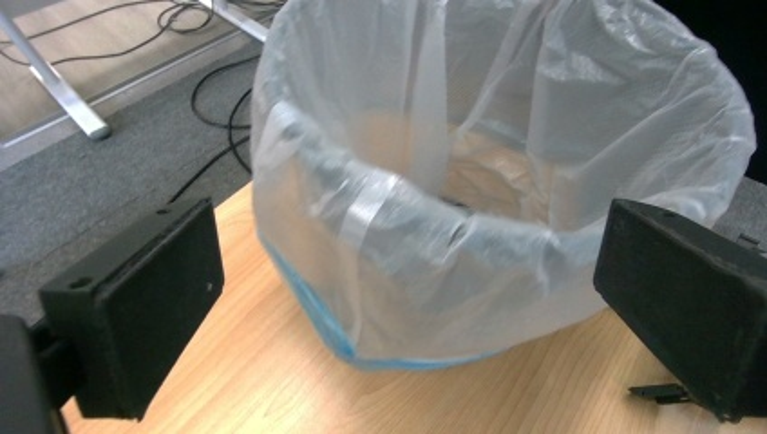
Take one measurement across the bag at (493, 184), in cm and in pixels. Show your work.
Actual size: about 20.8 cm
Opposite edges: (254, 184), (735, 184)
Size in pixels = 735 - 254 = 481 px
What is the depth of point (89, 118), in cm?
137.8
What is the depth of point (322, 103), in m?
0.257
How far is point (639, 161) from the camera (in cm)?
23.8
